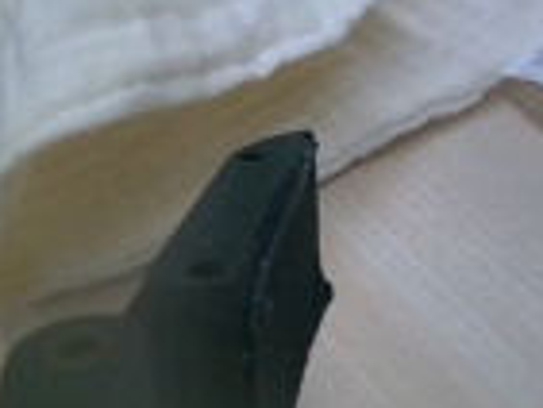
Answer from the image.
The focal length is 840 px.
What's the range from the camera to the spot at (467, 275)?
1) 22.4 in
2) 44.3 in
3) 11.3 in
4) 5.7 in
4

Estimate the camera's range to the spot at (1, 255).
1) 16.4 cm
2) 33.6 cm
1

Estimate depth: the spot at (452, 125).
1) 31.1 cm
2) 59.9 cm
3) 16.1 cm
3

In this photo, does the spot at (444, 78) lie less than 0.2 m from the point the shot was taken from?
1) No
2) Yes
2

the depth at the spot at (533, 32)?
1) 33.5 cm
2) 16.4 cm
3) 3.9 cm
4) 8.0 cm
2

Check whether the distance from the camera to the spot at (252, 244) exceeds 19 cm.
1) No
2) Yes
1

